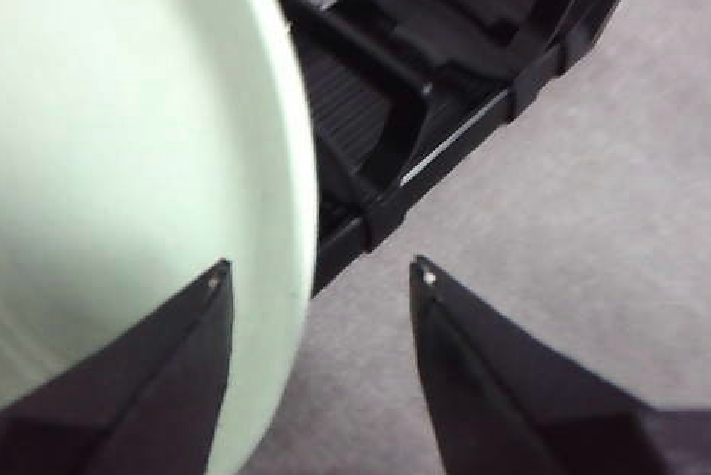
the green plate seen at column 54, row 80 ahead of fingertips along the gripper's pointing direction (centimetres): 8
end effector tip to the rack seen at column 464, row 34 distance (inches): 10
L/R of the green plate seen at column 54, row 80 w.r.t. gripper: left
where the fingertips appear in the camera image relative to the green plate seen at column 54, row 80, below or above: below
